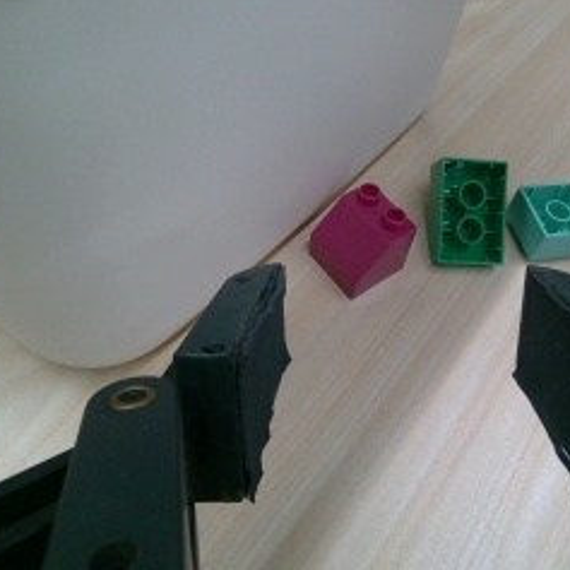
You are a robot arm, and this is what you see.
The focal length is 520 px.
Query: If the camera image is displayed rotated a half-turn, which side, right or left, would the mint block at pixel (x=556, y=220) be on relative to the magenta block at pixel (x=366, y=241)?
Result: Left
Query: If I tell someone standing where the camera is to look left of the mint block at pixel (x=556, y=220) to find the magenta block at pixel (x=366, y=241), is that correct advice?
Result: Yes
